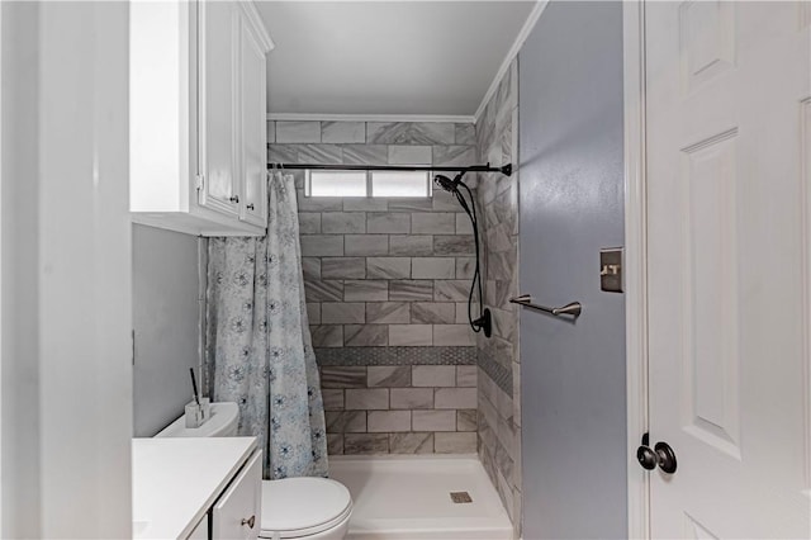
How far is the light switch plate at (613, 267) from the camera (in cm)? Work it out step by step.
Edge pixels: (611, 247), (611, 292)
Real size ≈ 12.0 cm
Apparent size = 292 - 247 = 45 px
Focal length ≈ 490 px
Depth = focal length × real size / apparent size = 490 × 12.0 / 45 = 130.7 cm
